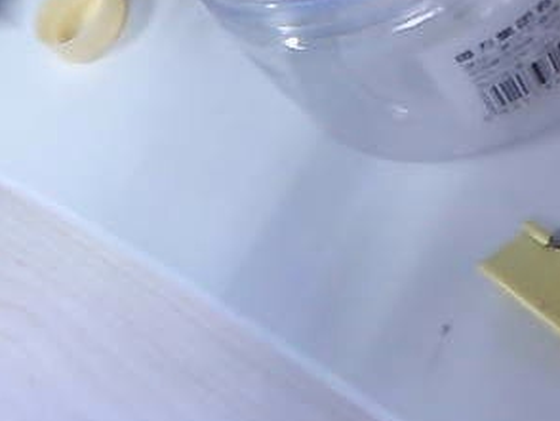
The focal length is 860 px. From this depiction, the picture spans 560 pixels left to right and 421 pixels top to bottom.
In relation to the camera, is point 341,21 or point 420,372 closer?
point 341,21

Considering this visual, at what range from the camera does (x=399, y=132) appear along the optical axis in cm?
20.6

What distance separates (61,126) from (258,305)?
11.0cm

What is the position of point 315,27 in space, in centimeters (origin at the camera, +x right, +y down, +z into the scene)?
(0.7, -3.6, 17.1)

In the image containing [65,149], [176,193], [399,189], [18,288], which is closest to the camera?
[399,189]

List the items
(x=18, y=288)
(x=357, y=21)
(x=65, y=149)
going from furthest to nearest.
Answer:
(x=18, y=288)
(x=65, y=149)
(x=357, y=21)

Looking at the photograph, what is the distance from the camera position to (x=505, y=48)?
17.5cm

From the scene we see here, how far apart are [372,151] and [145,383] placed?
0.433 ft

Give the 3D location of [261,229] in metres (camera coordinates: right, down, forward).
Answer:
(-0.005, 0.005, 0.236)

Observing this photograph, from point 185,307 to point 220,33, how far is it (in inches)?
3.91

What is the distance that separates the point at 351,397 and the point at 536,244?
0.054 metres

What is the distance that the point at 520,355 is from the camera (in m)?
0.190

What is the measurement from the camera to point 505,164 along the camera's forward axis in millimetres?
209

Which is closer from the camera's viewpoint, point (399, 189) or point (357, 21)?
point (357, 21)

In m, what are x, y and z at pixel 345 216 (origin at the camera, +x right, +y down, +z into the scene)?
(0.017, 0.001, 0.224)

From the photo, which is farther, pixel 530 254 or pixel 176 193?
pixel 176 193

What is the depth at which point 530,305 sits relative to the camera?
0.182 m

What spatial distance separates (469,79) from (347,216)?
0.183 feet

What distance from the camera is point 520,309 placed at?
7.64 inches

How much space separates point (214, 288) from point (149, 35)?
0.102 metres

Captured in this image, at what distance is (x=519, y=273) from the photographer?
0.613 ft

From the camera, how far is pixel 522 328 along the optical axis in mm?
192

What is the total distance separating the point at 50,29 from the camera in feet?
1.010
